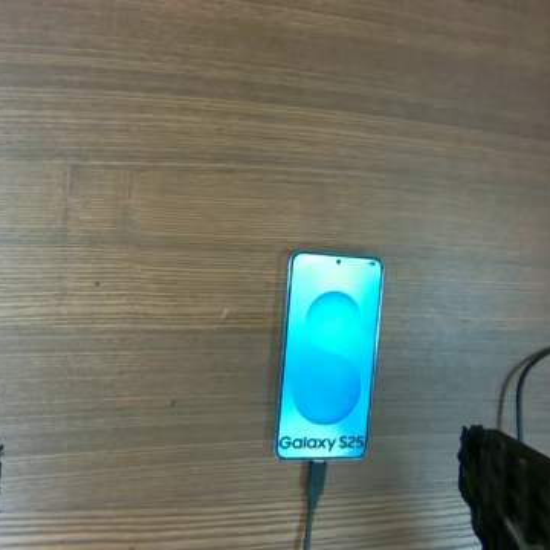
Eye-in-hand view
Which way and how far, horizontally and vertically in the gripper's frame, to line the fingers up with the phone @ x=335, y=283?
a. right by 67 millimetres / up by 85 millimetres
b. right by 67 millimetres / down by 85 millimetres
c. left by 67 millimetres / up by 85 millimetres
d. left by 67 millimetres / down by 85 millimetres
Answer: b
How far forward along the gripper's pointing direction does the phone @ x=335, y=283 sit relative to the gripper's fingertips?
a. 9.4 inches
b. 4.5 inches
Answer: a
